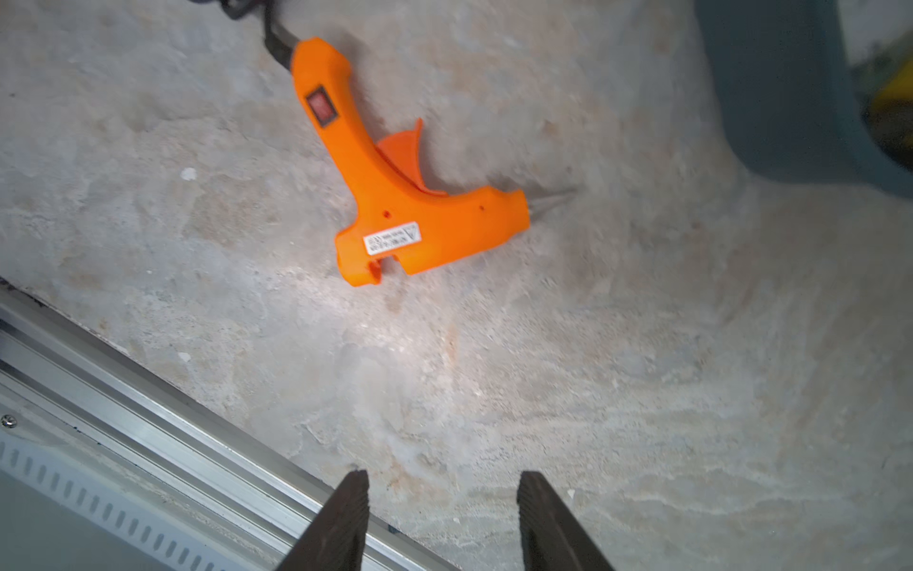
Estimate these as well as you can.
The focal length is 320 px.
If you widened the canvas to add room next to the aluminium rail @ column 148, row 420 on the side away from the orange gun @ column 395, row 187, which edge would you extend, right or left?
Left.
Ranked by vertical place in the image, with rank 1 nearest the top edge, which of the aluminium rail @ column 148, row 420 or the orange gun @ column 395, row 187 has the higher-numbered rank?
The aluminium rail.
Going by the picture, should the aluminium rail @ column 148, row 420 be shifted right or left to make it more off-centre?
Left.
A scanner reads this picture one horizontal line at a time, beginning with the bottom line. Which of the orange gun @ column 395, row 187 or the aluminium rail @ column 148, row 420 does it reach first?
The aluminium rail.
